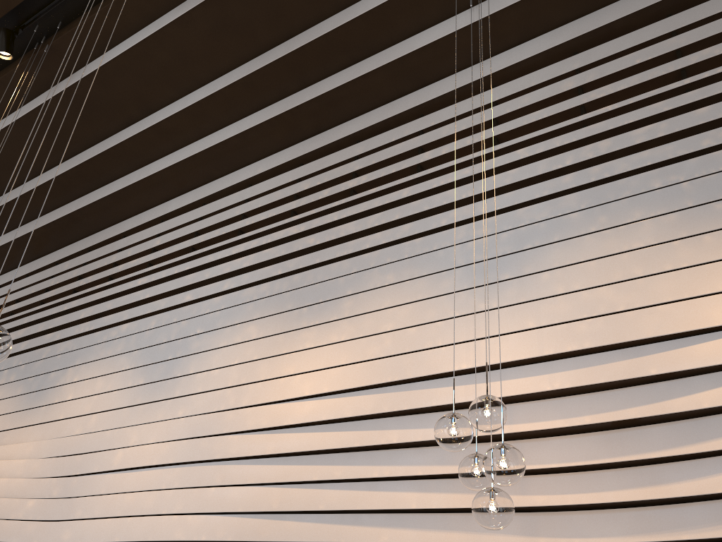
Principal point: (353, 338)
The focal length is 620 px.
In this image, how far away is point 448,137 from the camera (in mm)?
4645

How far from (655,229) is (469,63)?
7.06 ft

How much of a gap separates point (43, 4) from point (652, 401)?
5.64 metres

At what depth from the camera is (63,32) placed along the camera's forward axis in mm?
5398

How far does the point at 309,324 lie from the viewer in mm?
4390

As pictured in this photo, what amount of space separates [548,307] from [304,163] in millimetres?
2907

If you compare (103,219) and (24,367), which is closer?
(24,367)

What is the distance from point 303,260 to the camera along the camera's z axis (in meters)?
4.73

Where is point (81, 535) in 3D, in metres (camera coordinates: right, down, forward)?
(-2.04, 1.48, 4.67)

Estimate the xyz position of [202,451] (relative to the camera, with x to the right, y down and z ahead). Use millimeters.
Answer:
(-1068, 798, 4396)

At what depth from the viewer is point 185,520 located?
422 centimetres

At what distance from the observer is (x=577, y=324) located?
10.9ft

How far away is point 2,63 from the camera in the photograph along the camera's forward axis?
5874mm

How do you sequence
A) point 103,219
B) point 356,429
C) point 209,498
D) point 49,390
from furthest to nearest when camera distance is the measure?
point 103,219, point 49,390, point 209,498, point 356,429

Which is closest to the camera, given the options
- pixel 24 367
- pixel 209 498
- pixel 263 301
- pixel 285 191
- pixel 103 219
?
pixel 209 498

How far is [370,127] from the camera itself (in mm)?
5081

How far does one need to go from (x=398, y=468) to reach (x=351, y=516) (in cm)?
43

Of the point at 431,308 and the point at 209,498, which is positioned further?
the point at 209,498

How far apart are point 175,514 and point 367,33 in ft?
12.5

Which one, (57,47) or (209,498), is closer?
(209,498)

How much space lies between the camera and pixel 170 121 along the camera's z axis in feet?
18.6

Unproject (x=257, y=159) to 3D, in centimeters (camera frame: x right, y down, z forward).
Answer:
(-89, -166, 577)

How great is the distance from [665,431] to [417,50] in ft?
10.6
